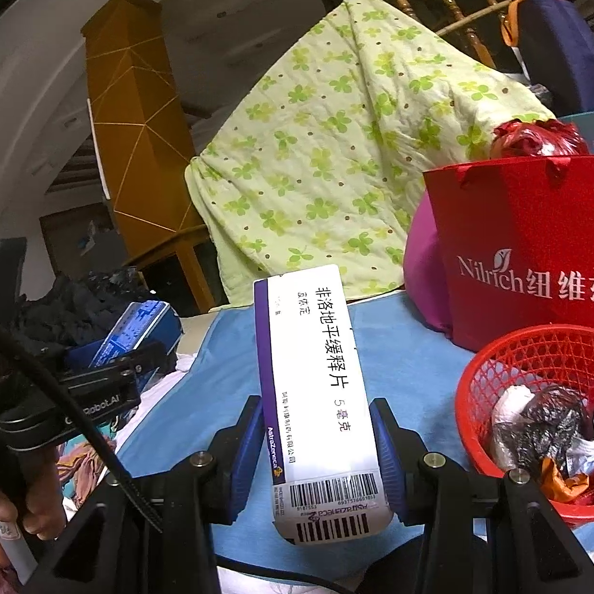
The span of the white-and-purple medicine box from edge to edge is 39 mm.
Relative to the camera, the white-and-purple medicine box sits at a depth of 106 mm.
